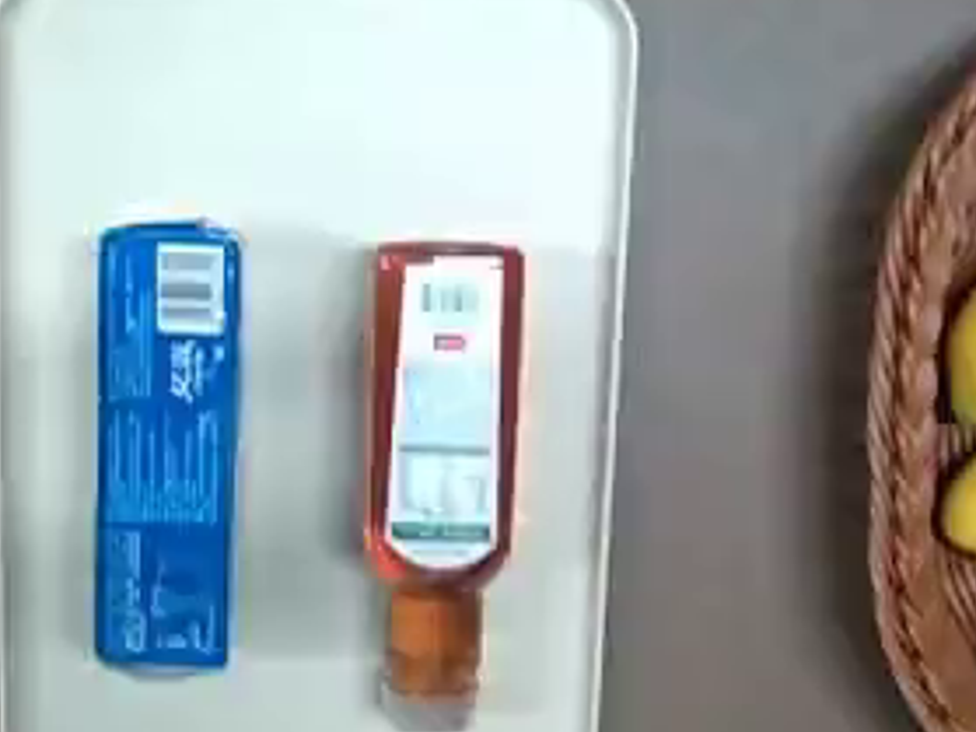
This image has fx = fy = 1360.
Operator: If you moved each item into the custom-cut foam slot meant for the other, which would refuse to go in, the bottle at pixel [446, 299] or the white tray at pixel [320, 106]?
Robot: The white tray
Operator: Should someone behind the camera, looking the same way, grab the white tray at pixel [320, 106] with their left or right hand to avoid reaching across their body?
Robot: Left
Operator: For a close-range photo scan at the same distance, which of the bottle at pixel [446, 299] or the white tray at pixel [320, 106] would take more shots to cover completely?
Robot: The white tray
